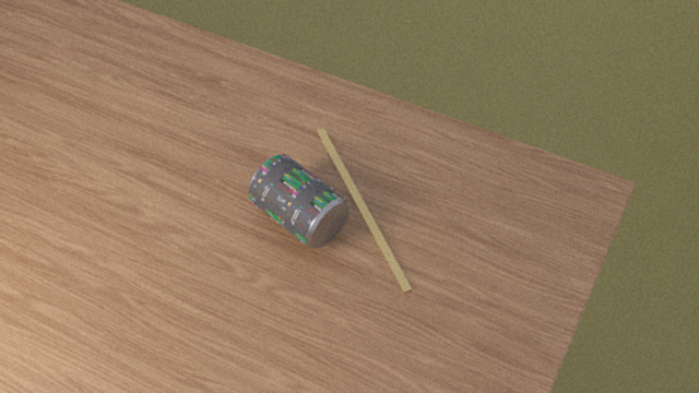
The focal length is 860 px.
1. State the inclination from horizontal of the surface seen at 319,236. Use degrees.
approximately 90 deg
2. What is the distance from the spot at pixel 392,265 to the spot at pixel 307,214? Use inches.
approximately 4.8in
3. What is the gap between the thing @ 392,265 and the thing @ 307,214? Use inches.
approximately 1.0in
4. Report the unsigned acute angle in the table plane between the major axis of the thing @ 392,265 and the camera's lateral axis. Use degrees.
approximately 66 deg
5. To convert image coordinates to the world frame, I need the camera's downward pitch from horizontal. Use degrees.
approximately 56 deg
